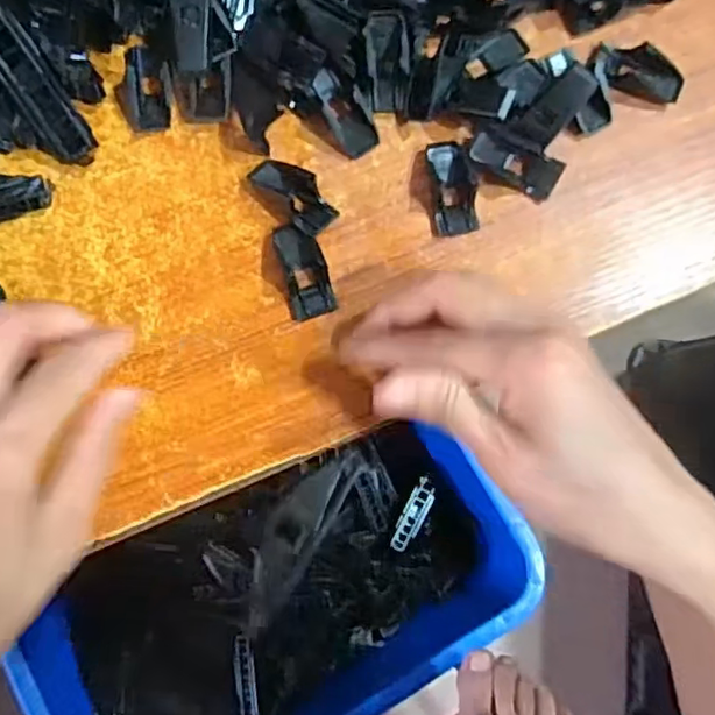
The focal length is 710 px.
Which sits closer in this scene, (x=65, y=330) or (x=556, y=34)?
(x=65, y=330)

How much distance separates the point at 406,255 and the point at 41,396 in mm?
166

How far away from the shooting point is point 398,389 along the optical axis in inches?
9.81

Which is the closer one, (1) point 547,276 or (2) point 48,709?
(1) point 547,276

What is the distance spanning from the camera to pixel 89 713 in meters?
0.585

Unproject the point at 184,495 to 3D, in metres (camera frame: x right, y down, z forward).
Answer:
(-0.072, 0.056, 0.295)

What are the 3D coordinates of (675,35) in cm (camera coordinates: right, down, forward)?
(14.9, -15.2, 33.9)

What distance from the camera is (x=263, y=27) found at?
0.308m

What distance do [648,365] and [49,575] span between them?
0.833m

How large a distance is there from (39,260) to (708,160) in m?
0.306

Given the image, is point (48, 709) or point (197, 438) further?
point (48, 709)

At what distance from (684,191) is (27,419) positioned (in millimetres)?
294

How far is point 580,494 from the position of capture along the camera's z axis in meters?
0.241

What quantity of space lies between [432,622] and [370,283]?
439mm

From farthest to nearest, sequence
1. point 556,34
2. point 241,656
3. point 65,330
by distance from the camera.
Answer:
point 241,656, point 556,34, point 65,330

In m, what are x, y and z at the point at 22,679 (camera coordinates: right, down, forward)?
(-0.257, 0.245, 0.546)

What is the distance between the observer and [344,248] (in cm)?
31.4

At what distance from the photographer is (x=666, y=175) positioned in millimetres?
336

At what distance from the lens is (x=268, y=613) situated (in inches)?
25.28

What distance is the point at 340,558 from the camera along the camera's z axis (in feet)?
2.163

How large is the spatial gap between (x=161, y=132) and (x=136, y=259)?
0.194 ft

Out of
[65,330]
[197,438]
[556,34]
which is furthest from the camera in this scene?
[556,34]

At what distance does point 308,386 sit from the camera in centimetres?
30.4
